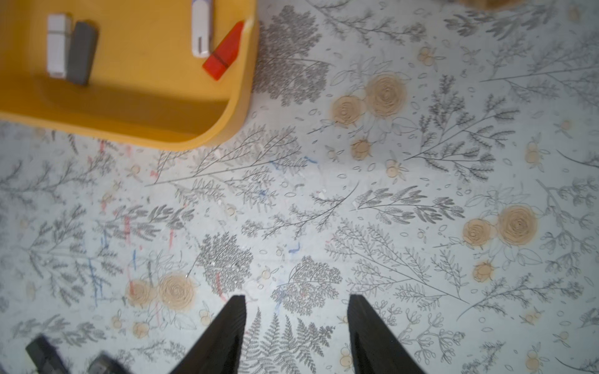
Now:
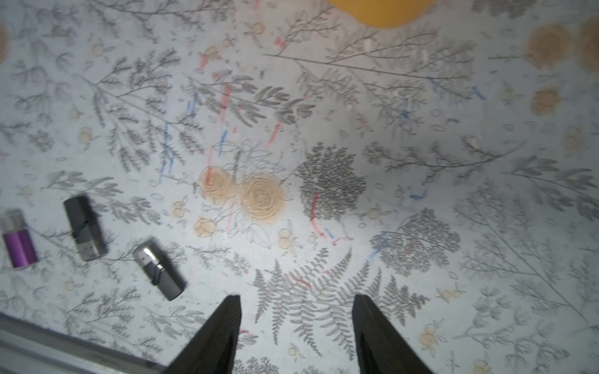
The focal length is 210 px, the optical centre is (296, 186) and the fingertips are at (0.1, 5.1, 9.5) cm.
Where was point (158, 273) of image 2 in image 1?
out of view
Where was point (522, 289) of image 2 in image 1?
[404, 294]
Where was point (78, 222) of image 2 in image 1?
[39, 360]
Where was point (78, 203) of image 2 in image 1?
[37, 345]
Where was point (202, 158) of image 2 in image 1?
[123, 276]
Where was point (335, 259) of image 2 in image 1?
[249, 320]
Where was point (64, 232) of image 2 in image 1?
[33, 370]
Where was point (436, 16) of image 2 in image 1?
[259, 117]
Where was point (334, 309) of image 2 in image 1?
[263, 361]
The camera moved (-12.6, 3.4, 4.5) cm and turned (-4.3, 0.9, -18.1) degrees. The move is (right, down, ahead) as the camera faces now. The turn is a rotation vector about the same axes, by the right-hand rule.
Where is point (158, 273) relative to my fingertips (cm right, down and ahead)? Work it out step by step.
In image 1: out of view, so can't triangulate
Depth ≈ 18.7 cm
Right of the camera ≈ -12.3 cm
Down from the camera ≈ 7.3 cm
Offset = (right, down, depth) - fingertips = (-12.3, 7.3, 18.7) - (0.1, 5.1, 9.5) = (-12.4, 2.2, 9.2) cm
Would closing now pinch that exact spot? no
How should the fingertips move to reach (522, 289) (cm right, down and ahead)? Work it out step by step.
In image 1: (404, 294)
Lens distortion: small
Without the rotation = (404, 294) rotated by (4.3, -0.9, 18.1) degrees = (361, 300)
Disparity in x = 361 - 522 = -161 px
Pixels from centre = 361 - 296 = 65 px
Depth = (focal length * move right - pixels from centre * move ahead) / disparity = (210 * (-12.6) - 65 * 4.5) / (-161) = (-2646 - 292.5) / (-161) = -2938.5 / (-161) = 18.3 cm
Right of the camera ≈ 19.7 cm
Down from the camera ≈ 8.4 cm
Offset = (right, down, depth) - fingertips = (19.7, 8.4, 18.3) - (0.1, 5.1, 9.5) = (19.6, 3.3, 8.8) cm
Would closing now pinch that exact spot? no
